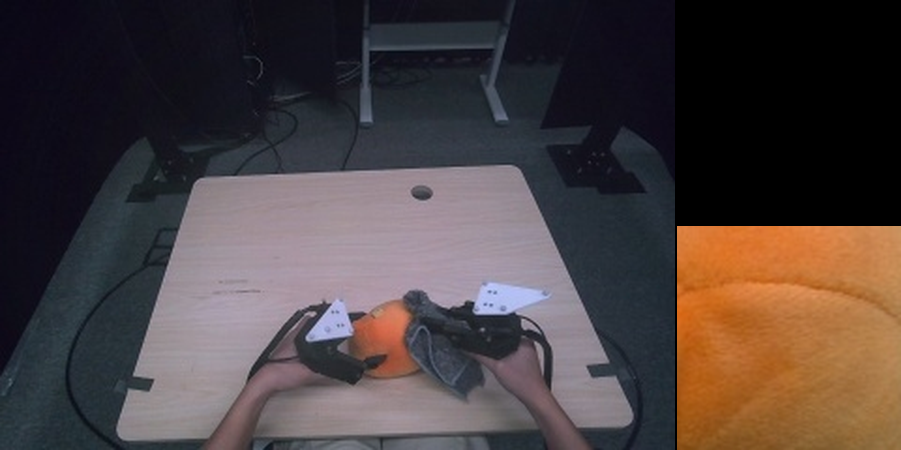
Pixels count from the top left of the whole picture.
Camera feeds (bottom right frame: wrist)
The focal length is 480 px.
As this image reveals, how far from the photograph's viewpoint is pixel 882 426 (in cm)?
7.6

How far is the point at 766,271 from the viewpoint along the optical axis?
64 mm

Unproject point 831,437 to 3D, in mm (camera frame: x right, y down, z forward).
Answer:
(5, 13, 69)

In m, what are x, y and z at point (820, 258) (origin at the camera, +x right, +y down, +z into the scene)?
(0.004, -0.011, 0.066)

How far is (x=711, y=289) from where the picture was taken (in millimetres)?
62

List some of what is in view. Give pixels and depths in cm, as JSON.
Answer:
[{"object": "toy", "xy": [731, 304], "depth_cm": 6.3}]

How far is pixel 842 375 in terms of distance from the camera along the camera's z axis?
0.226 feet

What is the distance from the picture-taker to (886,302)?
0.240ft

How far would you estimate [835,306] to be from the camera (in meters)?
0.067

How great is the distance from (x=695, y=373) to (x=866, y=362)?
2.4 centimetres

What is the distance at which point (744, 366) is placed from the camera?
64 millimetres

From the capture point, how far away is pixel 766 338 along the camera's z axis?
0.064 metres
